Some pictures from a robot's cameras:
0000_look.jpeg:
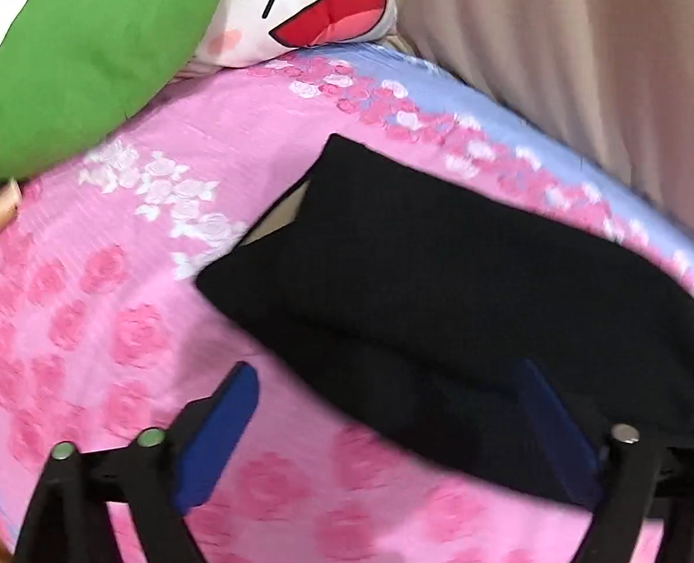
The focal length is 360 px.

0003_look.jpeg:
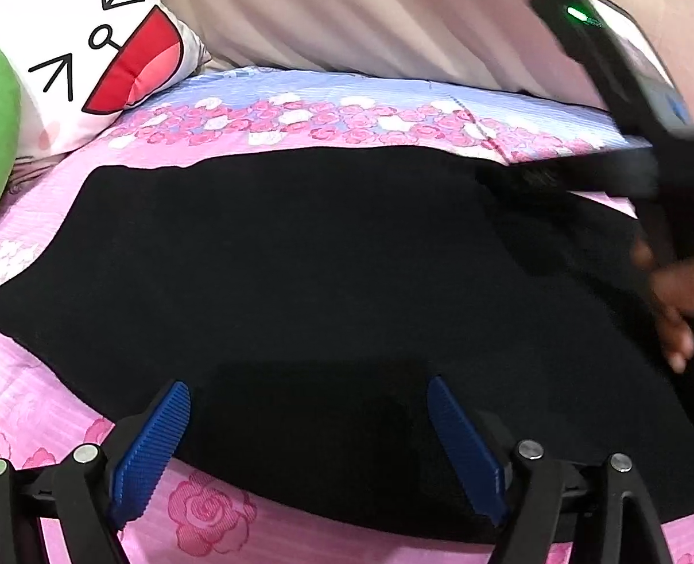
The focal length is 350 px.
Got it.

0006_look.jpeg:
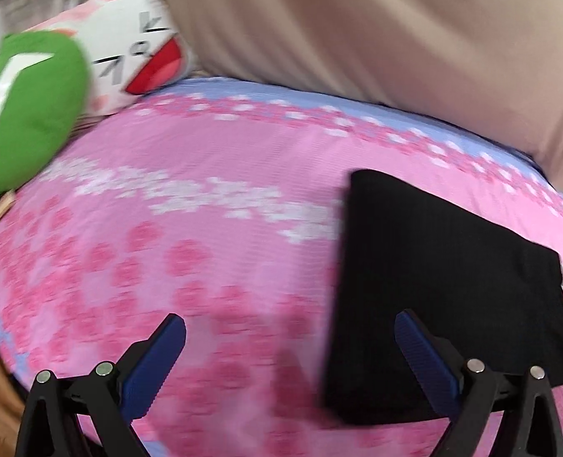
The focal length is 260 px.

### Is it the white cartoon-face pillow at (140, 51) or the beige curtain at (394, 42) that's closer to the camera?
the beige curtain

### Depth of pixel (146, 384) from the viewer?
~2.7 in

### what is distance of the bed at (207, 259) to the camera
~8.6 in

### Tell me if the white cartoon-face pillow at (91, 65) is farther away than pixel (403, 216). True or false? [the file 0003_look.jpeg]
true

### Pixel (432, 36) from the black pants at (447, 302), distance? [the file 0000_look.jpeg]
~17.2 in

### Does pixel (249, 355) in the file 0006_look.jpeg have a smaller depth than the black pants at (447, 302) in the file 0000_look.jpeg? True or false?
true

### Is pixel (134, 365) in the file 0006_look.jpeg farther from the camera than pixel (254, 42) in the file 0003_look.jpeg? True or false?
false

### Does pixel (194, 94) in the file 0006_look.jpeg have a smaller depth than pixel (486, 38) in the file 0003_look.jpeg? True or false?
false

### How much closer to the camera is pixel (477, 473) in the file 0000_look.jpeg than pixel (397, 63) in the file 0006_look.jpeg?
8.7 in

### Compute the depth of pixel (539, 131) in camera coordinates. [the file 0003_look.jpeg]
~13.5 in

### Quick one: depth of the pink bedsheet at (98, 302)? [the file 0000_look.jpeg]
~7.1 in

